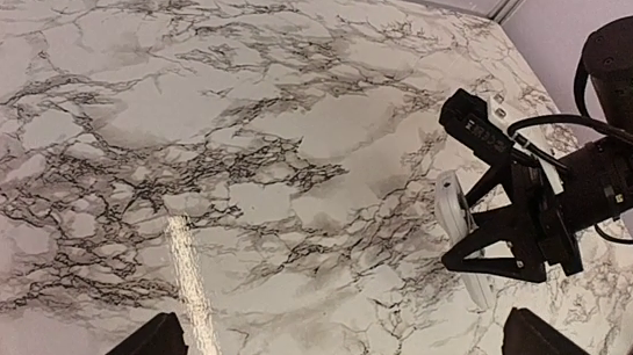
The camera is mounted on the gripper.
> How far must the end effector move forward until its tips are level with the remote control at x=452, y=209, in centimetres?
18.1 centimetres
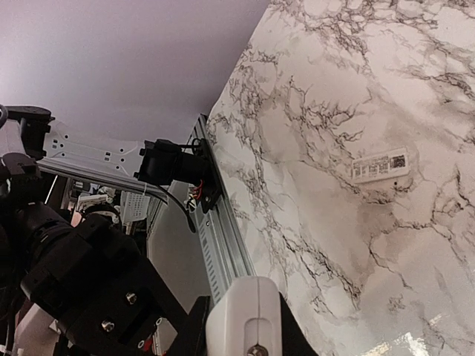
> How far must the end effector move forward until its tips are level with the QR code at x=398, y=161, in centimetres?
11.2 centimetres
